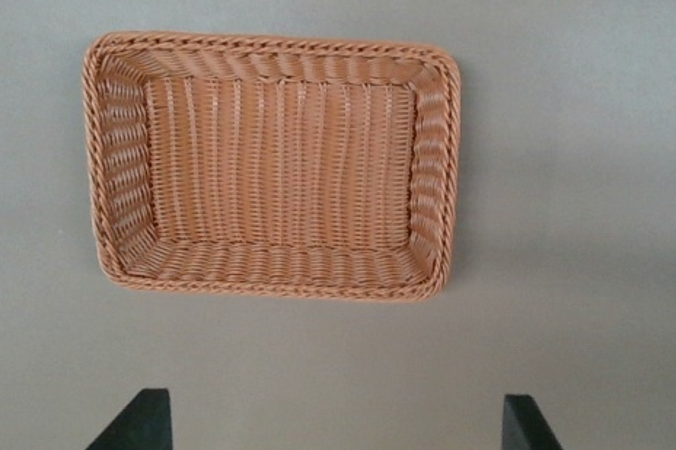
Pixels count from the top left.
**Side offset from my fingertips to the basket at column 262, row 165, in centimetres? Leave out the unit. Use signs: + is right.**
-10.5

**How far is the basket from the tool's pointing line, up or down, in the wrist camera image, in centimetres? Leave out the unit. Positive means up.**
7.3

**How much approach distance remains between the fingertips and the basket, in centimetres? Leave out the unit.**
43.1

